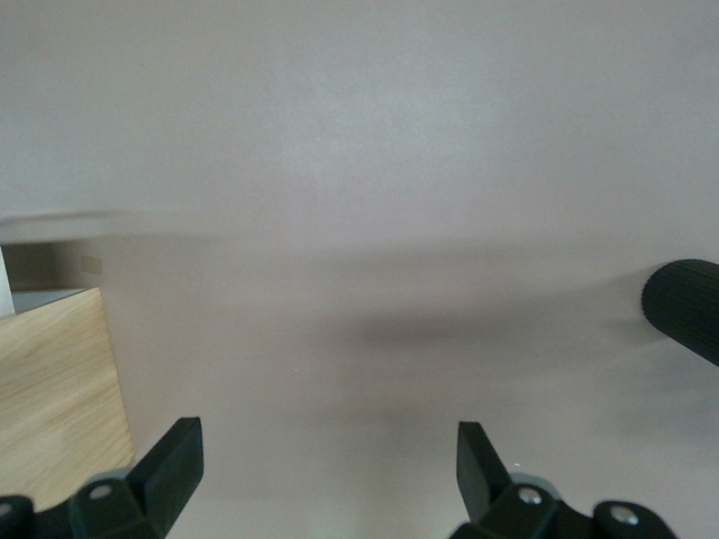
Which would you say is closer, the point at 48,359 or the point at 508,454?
the point at 48,359

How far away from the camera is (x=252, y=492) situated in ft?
2.045

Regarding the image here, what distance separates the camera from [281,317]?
0.562 meters

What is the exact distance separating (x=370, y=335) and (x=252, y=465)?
0.858ft

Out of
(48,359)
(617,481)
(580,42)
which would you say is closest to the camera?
(580,42)

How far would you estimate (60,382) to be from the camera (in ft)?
1.672

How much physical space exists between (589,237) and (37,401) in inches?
25.84

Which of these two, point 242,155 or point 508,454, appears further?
point 508,454

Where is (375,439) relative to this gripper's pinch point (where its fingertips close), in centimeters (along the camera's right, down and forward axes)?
(2.9, 16.9, 42.4)

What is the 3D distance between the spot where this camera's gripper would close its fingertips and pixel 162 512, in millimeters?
63

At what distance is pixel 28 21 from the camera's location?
51.0 centimetres

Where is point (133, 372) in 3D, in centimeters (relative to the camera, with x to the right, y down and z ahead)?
(-31.7, 14.0, 59.8)

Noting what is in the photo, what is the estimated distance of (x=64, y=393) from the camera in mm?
516

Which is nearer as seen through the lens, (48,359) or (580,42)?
(580,42)

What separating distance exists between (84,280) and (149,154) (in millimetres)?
194

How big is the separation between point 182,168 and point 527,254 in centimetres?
43.2

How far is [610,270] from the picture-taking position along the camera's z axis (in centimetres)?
51.5

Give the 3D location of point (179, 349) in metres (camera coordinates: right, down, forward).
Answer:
(-0.247, 0.106, 0.584)

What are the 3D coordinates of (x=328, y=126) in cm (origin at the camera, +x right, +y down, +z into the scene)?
(-3.9, -16.9, 50.7)

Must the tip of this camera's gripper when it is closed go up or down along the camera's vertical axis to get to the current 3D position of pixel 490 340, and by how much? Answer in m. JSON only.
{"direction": "down", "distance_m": 0.028}

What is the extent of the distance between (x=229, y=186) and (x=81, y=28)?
249 millimetres

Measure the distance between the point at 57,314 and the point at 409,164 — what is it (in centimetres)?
45.5

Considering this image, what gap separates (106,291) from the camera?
57.5 centimetres

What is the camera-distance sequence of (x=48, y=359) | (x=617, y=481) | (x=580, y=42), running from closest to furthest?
1. (x=580, y=42)
2. (x=48, y=359)
3. (x=617, y=481)

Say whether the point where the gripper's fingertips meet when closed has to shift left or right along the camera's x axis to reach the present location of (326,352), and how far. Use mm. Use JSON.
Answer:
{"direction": "left", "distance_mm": 36}

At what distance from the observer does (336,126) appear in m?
0.506

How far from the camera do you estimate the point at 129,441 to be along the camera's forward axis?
0.620m
